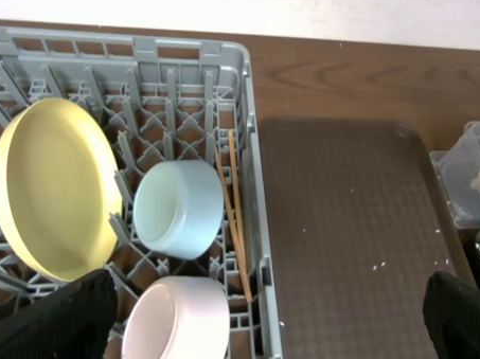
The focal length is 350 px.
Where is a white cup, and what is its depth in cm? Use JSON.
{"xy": [177, 215], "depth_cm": 35.6}
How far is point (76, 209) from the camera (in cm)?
37.8
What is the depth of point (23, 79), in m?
0.51
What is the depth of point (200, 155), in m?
0.51
